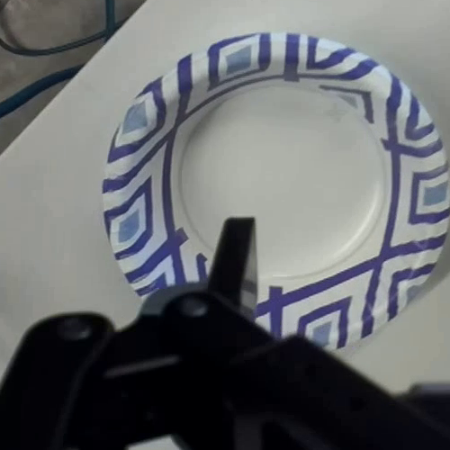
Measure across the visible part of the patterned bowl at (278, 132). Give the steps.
Physical span ≈ 15.0 cm
Edge pixels: (116, 132), (446, 231)
Apparent span = √((446 − 116)² + (231 − 132)²) = 345 px
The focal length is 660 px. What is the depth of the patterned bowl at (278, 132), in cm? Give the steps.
Distance = focal length × physical span ÷ apparent span = 660 × 15.0 ÷ 345 = 28.7 cm
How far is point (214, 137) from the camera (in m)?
0.310
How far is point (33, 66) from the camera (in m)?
1.138
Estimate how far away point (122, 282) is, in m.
0.332
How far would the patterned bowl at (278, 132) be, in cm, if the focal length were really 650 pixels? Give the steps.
Distance = focal length × physical span ÷ apparent span = 650 × 15.0 ÷ 345 = 28.3 cm
